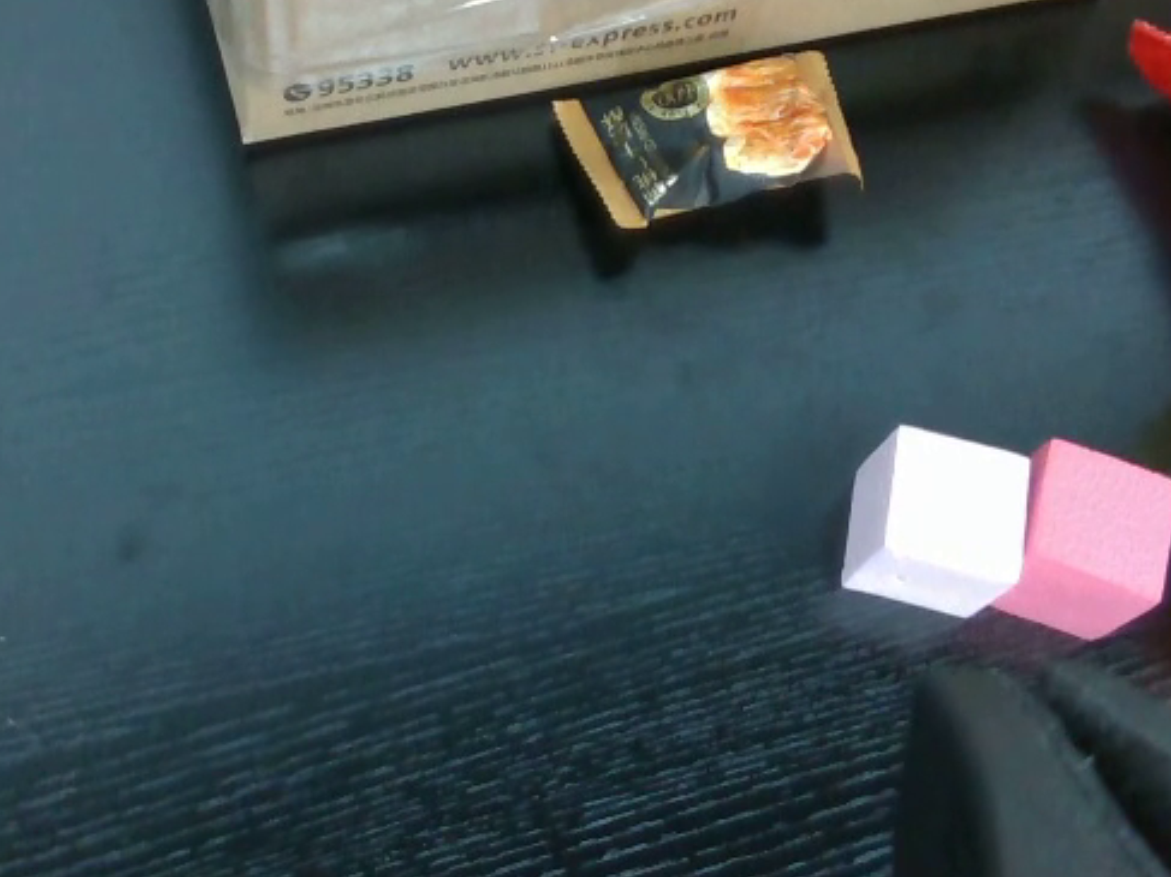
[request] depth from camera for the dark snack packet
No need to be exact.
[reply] 45 cm
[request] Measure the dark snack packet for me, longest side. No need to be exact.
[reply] 8 cm
